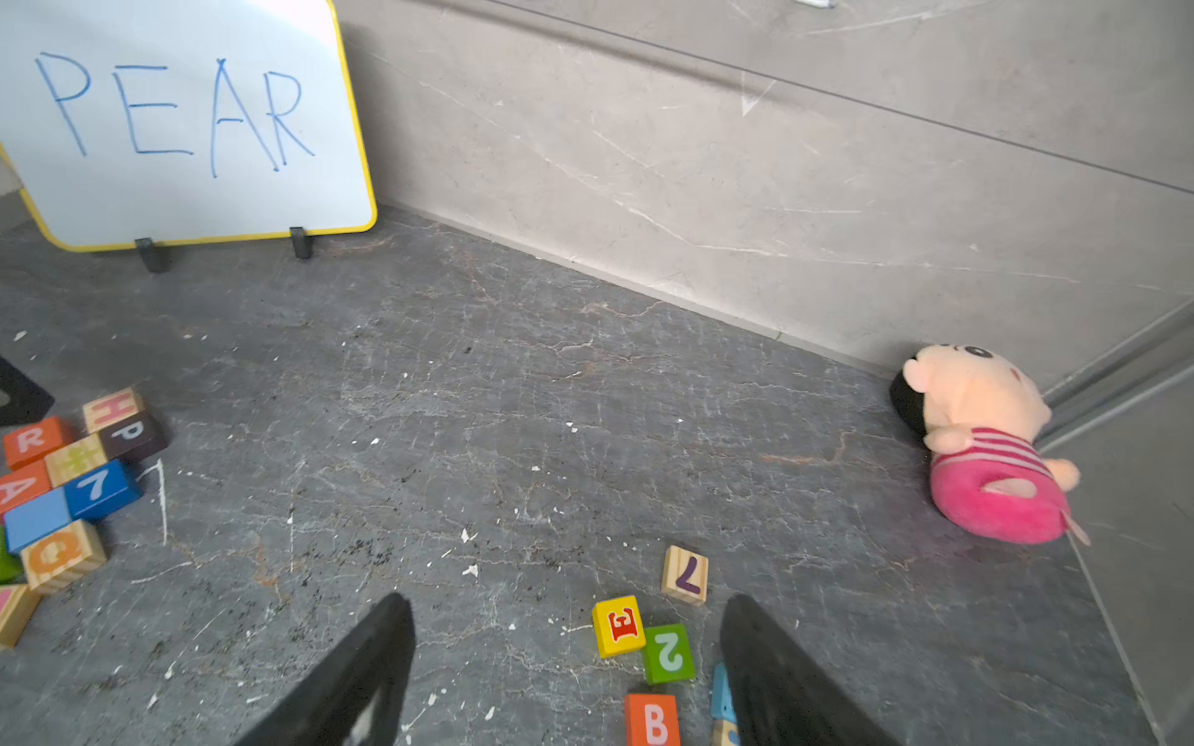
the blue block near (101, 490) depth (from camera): 29 centimeters
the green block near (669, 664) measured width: 3 centimeters
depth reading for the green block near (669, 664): 27 centimeters
